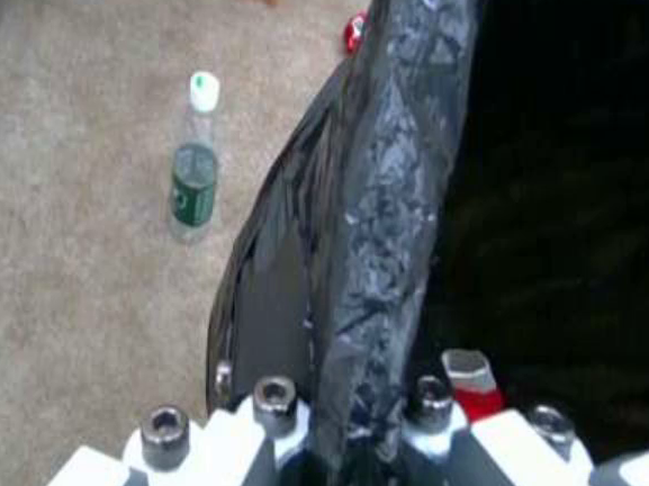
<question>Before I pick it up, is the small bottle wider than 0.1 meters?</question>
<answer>No</answer>
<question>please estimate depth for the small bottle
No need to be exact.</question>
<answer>0.65 meters</answer>
